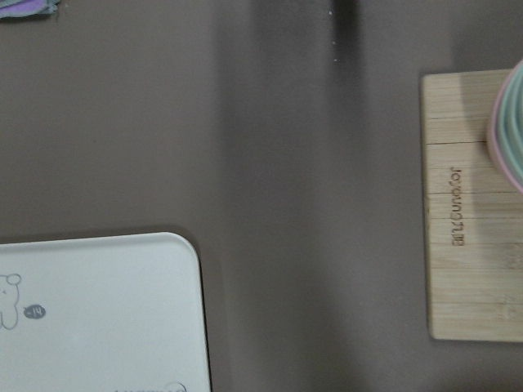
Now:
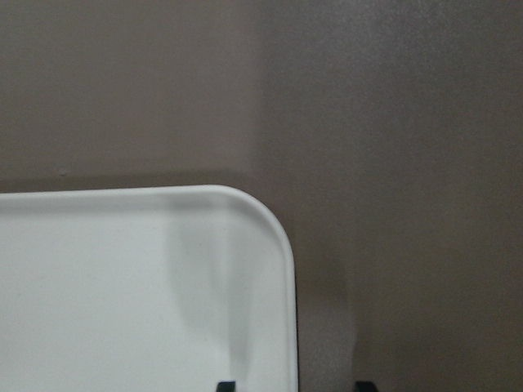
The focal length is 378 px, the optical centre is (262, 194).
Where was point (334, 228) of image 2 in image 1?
[212, 243]
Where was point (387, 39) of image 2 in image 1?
[227, 167]
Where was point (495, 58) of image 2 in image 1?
[265, 175]
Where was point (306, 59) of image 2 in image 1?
[196, 174]
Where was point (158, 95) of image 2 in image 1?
[134, 189]
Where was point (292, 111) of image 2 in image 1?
[192, 195]
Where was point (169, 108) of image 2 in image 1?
[140, 195]
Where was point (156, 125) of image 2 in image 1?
[134, 202]
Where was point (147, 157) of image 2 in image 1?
[131, 216]
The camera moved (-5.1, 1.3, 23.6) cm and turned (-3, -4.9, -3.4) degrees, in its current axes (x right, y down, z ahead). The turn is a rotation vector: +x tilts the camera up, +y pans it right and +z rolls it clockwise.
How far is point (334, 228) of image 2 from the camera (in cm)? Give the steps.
In image 1: (212, 243)
Lens distortion: small
Without the rotation = (212, 243) rotated by (3, 4.9, 3.4) degrees = (243, 221)
Parallax in x = 243 - 334 = -91 px
Pixels from centre = 243 - 262 = -19 px
Depth = (focal length * move right - pixels from centre * move ahead) / parallax = (378 * (-5.1) - (-19) * 23.6) / (-91) = (-1927.8 - (-448.4)) / (-91) = -1479.4 / (-91) = 16.3 cm
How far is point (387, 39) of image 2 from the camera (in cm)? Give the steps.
In image 1: (227, 167)
Lens distortion: small
Without the rotation = (227, 167) rotated by (3, 4.9, 3.4) degrees = (262, 146)
Parallax in x = 262 - 387 = -125 px
Pixels from centre = 262 - 262 = 0 px
Depth = (focal length * move right - pixels from centre * move ahead) / parallax = (378 * (-5.1) - 0 * 23.6) / (-125) = (-1927.8 - 0) / (-125) = -1927.8 / (-125) = 15.4 cm
